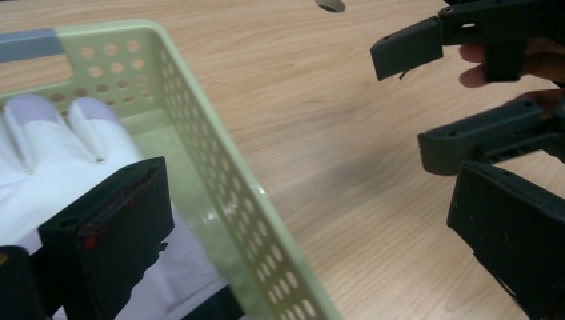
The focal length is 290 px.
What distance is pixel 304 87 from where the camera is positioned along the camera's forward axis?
328 millimetres

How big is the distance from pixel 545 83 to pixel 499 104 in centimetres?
13.3

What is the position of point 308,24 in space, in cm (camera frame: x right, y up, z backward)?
(3.8, 18.9, -40.2)

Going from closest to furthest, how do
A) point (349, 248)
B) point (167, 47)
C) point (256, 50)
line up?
point (167, 47) → point (349, 248) → point (256, 50)

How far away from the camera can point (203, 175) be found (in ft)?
0.744

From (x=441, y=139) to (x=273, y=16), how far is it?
351 mm

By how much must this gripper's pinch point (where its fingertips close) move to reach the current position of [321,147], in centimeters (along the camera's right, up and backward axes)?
(2.9, 1.9, -17.1)

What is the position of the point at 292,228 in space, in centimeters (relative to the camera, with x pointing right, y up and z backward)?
(0.9, -5.5, -23.1)

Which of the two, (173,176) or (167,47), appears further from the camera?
(173,176)

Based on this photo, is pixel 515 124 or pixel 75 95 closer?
pixel 515 124

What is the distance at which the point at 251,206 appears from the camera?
0.525 feet

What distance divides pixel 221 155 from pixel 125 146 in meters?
0.055

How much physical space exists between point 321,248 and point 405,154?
0.481ft

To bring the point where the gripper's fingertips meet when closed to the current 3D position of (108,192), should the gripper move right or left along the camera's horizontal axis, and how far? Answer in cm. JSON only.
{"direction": "left", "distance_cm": 5.0}

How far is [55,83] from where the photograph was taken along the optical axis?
20.5 cm

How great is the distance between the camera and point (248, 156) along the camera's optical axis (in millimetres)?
261

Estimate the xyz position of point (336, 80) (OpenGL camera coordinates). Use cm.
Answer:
(6.7, 9.5, -34.7)

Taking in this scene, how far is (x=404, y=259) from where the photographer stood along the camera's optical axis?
23.6cm

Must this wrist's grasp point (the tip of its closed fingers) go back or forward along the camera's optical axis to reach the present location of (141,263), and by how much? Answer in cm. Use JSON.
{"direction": "back", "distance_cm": 4.0}

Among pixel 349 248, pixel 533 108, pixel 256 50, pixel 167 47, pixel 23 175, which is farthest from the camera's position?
pixel 256 50

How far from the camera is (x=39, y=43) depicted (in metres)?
0.182

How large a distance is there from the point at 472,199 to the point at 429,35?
4.76 inches

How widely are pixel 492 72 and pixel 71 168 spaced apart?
0.799ft

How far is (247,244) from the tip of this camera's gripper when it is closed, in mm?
96

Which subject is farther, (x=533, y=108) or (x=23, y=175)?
(x=23, y=175)

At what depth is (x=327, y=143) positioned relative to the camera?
28.8 cm

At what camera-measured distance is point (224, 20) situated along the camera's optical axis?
14.51 inches
